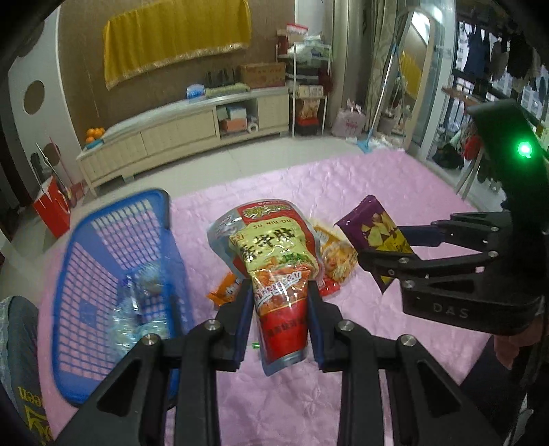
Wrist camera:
Question: How far does the camera sit from the blue basket near (x=103, y=274)?
Answer: Close to 25.0 centimeters.

Question: Work out how far the point at (x=430, y=321) is from the camera's viewpoint.
Answer: The depth is 23.8 centimeters.

Question: how far away is the point at (x=215, y=93) from the camera in this shot
Answer: Roughly 120.2 centimeters from the viewpoint.

